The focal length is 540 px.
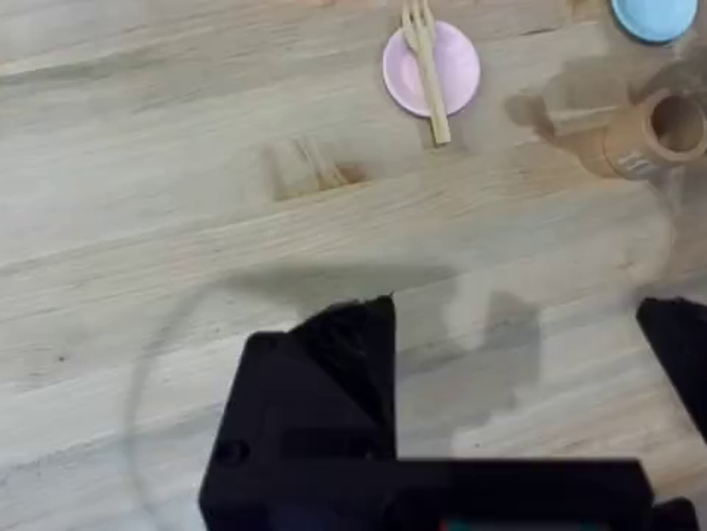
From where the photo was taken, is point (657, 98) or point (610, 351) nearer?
point (657, 98)

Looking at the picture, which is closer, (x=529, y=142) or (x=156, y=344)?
(x=156, y=344)

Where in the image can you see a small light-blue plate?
(653, 15)

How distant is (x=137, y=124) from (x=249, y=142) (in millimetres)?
83

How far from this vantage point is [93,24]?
423 mm

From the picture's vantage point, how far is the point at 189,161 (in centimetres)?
42.0

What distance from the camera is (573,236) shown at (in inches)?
17.10

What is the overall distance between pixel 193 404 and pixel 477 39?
36.8 centimetres

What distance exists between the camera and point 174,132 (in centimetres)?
42.1

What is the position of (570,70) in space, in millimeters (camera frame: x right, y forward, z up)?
(185, 445, 166)

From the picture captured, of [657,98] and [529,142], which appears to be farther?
[529,142]

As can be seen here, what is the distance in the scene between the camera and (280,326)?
1.357ft

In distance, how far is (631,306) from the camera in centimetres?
43.2

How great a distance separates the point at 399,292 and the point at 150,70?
0.255 meters

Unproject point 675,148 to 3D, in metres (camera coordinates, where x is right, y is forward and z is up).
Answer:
(0.253, 0.404, 0.092)

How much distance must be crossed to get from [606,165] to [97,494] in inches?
18.48

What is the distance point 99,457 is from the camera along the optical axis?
400mm

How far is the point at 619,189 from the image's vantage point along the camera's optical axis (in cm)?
44.0
